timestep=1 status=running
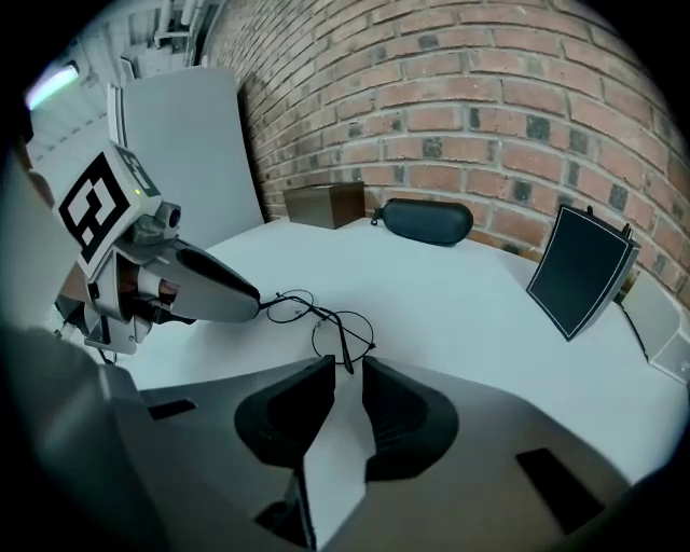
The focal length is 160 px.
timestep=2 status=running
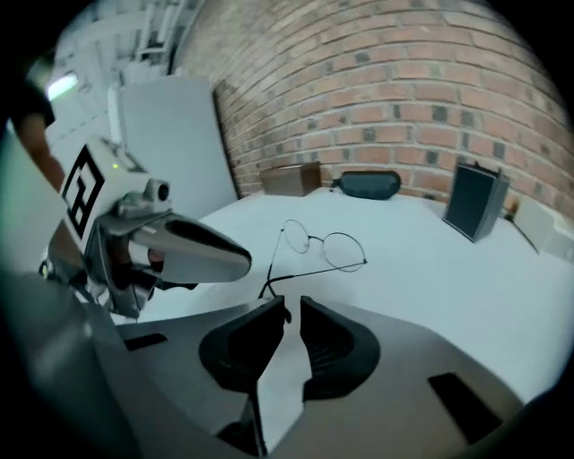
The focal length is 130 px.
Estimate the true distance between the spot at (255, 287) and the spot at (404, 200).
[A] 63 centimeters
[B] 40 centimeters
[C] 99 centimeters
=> B
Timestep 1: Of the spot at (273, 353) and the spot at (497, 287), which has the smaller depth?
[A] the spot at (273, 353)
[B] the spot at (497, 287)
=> A
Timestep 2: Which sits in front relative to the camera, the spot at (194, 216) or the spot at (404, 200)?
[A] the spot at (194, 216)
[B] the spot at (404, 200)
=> B
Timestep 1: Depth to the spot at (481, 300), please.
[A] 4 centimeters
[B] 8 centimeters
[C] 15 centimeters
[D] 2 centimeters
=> C
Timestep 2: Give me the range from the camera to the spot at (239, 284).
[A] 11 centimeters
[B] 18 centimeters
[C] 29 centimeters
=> B
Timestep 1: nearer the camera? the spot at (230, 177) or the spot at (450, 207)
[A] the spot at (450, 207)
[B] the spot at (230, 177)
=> A
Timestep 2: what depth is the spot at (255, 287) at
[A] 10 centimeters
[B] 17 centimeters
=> B
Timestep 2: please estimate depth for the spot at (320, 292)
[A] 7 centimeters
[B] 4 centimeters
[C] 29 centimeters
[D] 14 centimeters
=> D
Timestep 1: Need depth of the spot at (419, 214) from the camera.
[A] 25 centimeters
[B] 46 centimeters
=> A
